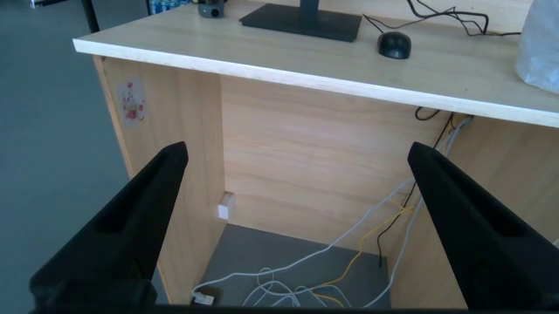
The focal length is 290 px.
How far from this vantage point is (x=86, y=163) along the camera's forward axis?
5.068 feet

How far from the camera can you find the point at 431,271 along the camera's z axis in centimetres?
84.3

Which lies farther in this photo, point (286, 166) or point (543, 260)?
point (286, 166)

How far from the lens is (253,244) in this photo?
4.099 ft

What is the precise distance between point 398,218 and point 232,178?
651 mm

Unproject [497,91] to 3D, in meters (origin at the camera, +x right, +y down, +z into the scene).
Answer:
(0.296, -0.101, 0.381)

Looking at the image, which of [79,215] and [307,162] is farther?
[79,215]

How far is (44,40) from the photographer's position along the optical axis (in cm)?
254.2

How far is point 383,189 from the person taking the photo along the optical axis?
1.027 m

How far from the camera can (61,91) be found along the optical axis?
1990 mm

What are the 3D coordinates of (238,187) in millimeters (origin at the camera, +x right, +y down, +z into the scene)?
(-162, 92, 1174)

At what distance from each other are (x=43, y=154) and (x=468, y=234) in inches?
79.59

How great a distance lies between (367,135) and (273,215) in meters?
0.540

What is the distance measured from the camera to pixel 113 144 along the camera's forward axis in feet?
5.391

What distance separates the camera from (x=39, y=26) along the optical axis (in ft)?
9.026

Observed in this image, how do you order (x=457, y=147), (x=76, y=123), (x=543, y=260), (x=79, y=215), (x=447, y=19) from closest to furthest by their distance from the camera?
1. (x=543, y=260)
2. (x=447, y=19)
3. (x=457, y=147)
4. (x=79, y=215)
5. (x=76, y=123)

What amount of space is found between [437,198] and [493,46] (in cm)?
64.0

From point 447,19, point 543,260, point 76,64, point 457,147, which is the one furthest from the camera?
point 76,64

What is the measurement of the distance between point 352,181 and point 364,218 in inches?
7.38

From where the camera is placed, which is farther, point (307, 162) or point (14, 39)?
point (14, 39)

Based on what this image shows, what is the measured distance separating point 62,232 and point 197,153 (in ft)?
2.872

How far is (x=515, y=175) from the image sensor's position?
576mm

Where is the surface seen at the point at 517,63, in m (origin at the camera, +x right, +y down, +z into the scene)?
(0.359, -0.155, 0.424)
